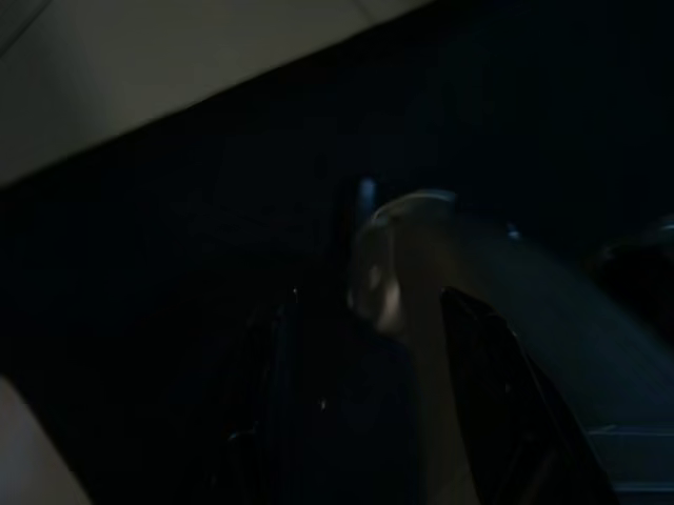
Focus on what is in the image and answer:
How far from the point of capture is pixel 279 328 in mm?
84

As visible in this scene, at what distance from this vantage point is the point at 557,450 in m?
0.066

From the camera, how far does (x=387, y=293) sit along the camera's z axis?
0.281 m
